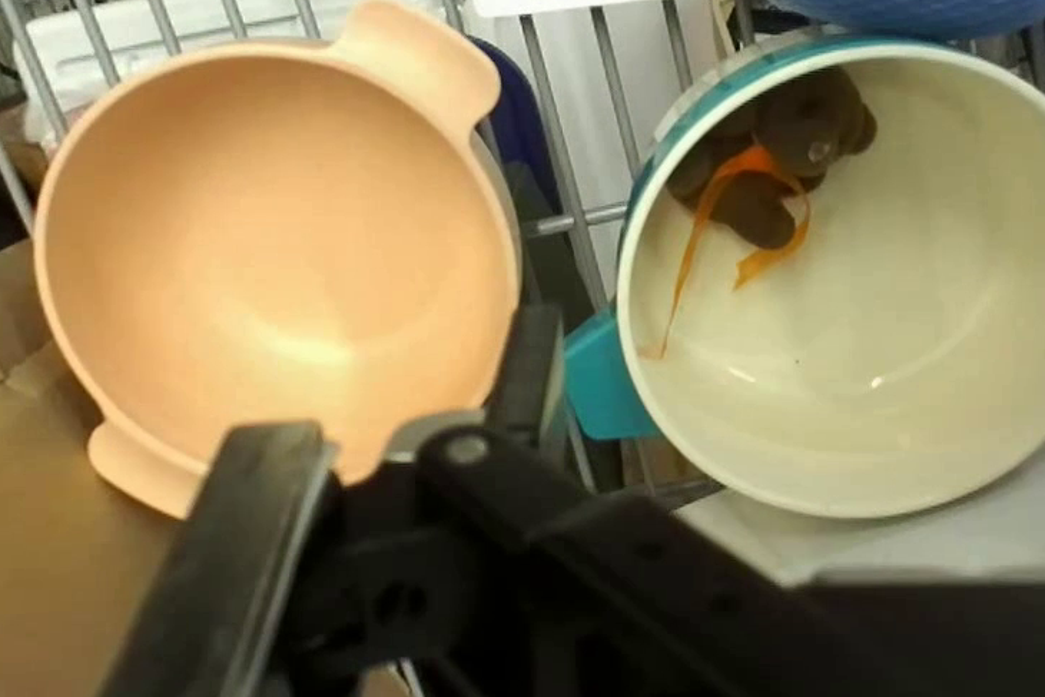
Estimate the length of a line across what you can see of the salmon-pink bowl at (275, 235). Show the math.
Actual span ≈ 12.2 cm
Edges: (53, 333), (507, 195)
Span in pixels = √((507 - 53)² + (333 - 195)²) = 475 px
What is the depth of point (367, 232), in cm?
30.9
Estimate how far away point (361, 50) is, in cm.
24.7
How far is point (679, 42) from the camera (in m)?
0.292
